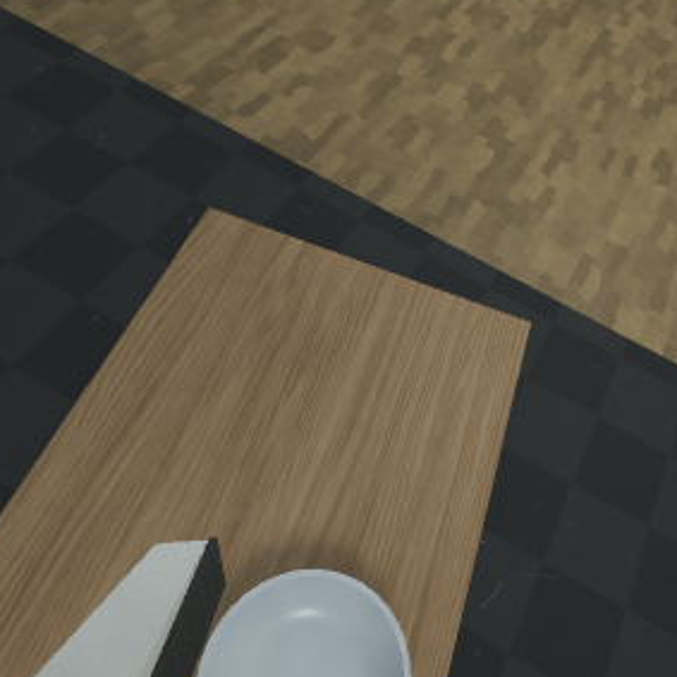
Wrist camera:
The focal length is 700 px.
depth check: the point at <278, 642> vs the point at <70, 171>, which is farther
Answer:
the point at <70, 171>
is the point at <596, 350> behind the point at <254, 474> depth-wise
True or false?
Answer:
true
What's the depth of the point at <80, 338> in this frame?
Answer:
0.409 meters
